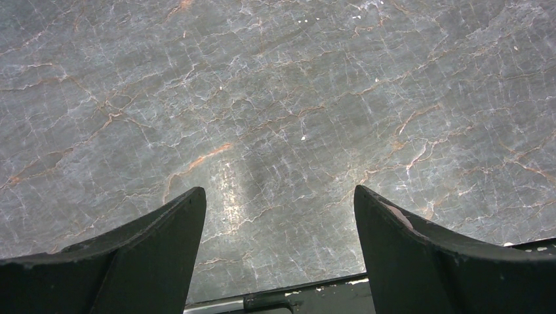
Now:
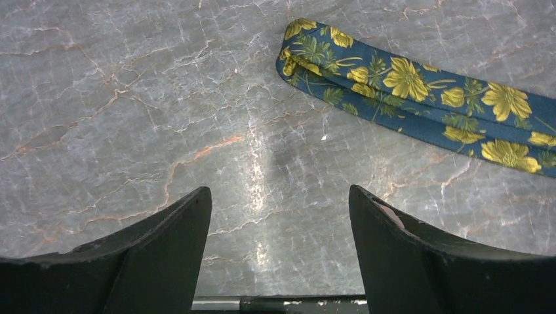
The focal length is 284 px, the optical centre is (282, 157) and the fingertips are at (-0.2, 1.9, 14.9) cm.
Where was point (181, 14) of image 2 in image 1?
[168, 44]
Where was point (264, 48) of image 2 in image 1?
[243, 66]
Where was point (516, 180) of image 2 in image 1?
[463, 156]
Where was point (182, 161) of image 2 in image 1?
[178, 172]
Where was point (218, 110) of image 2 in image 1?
[207, 123]
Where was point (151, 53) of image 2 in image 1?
[142, 79]
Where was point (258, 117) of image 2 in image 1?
[244, 126]
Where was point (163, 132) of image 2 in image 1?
[158, 148]
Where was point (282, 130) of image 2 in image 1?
[266, 135]
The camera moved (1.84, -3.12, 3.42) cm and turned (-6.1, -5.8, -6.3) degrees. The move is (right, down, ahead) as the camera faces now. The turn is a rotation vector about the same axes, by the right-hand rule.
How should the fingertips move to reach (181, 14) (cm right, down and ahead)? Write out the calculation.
In image 1: (168, 44)
Lens distortion: small
Without the rotation = (168, 44) rotated by (6.1, 5.8, 6.3) degrees = (210, 1)
Parallax in x = 210 - 181 = 29 px
Pixels from centre = 210 - 282 = -72 px
Depth = (focal length * move right - pixels from centre * move ahead) / parallax = (284 * 1.84 - (-72) * 3.42) / 29 = (522.56 - (-246.24)) / 29 = 768.8 / 29 = 26.5 cm
Right of the camera ~ -9.5 cm
Down from the camera ~ -13.5 cm
From the fingertips = (right, down, depth) - fingertips = (-9.5, -13.5, 26.5) - (-0.2, 1.9, 14.9) = (-9.3, -15.4, 11.6) cm
Between the fingers? no
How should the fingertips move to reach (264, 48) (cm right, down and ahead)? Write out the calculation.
In image 1: (243, 66)
Lens distortion: small
Without the rotation = (243, 66) rotated by (6.1, 5.8, 6.3) degrees = (283, 30)
Parallax in x = 283 - 264 = 19 px
Pixels from centre = 283 - 282 = 1 px
Depth = (focal length * move right - pixels from centre * move ahead) / parallax = (284 * 1.84 - 1 * 3.42) / 19 = (522.56 - 3.42) / 19 = 519.14 / 19 = 27.3 cm
Right of the camera ~ -1.7 cm
Down from the camera ~ -10.7 cm
From the fingertips = (right, down, depth) - fingertips = (-1.7, -10.7, 27.3) - (-0.2, 1.9, 14.9) = (-1.5, -12.6, 12.4) cm
Between the fingers? no
